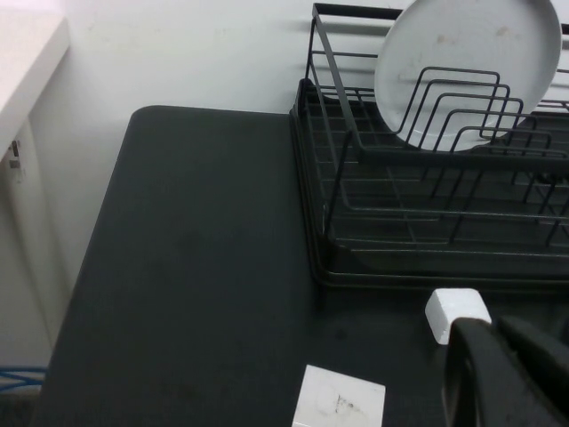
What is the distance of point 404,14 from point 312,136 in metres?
0.160

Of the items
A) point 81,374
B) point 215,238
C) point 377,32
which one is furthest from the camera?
point 377,32

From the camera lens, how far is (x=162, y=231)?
19.73 inches

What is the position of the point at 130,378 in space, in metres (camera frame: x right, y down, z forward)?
(-0.105, 0.110, 0.377)

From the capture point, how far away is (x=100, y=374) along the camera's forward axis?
37.8 cm

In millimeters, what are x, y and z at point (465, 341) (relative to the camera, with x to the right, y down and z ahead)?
(34, 23, 101)

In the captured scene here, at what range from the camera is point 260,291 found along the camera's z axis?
0.455 m

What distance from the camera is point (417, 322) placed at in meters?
0.444

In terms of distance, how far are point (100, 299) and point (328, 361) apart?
0.186 m

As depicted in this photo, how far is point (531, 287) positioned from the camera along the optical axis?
48.1 centimetres

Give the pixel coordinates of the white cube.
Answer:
(456, 312)

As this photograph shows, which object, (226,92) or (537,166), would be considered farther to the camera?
(226,92)

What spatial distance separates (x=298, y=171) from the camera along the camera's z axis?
600 mm

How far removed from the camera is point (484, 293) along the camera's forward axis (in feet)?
1.562

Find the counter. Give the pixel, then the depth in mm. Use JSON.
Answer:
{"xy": [205, 266], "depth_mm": 471}

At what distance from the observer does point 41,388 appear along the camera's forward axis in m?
0.364

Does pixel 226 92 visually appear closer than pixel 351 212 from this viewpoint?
No

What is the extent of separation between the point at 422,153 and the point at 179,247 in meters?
0.230

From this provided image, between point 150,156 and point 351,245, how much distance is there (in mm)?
258
